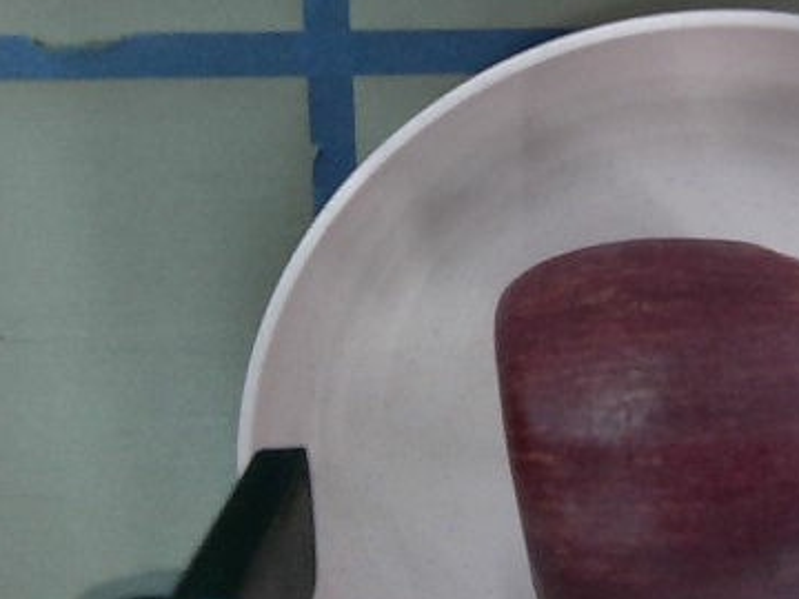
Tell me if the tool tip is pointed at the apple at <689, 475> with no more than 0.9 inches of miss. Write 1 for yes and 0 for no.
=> 1
